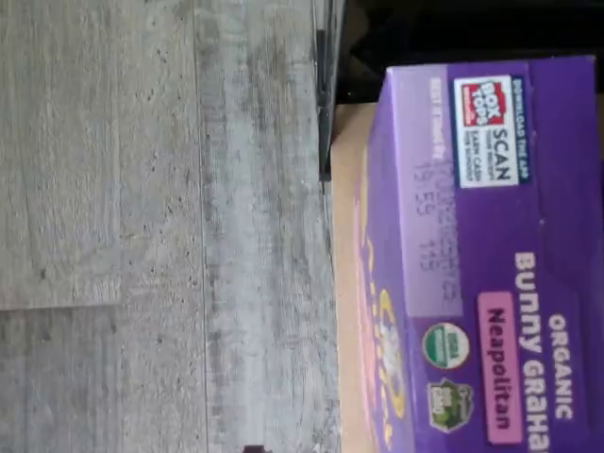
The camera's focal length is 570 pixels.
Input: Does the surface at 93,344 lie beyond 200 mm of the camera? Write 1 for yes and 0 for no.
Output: 1
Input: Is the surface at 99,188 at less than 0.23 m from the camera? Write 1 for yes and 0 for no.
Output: 0
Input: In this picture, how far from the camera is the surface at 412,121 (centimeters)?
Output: It's 13 cm away.
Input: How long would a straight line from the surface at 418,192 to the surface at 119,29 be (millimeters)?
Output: Straight line: 357 mm.
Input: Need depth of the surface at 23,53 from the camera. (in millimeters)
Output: 411 mm, roughly.
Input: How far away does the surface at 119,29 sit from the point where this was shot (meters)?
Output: Maybe 0.41 m.
